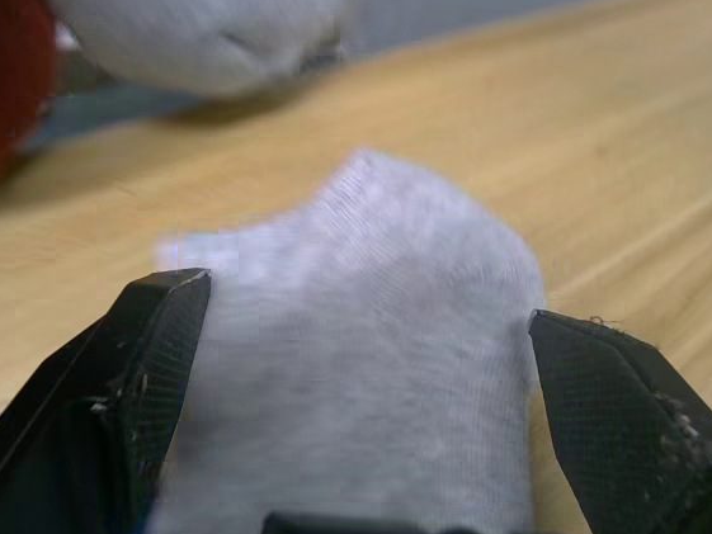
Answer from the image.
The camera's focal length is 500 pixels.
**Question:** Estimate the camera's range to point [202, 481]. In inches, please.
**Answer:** 3.3 in

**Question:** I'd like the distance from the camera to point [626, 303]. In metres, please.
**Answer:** 0.148 m

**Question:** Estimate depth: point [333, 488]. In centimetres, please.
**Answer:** 8.5 cm

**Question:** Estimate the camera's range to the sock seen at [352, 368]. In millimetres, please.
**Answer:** 97 mm

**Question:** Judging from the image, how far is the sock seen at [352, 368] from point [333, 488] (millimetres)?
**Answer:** 22 mm

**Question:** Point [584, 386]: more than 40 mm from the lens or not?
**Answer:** yes

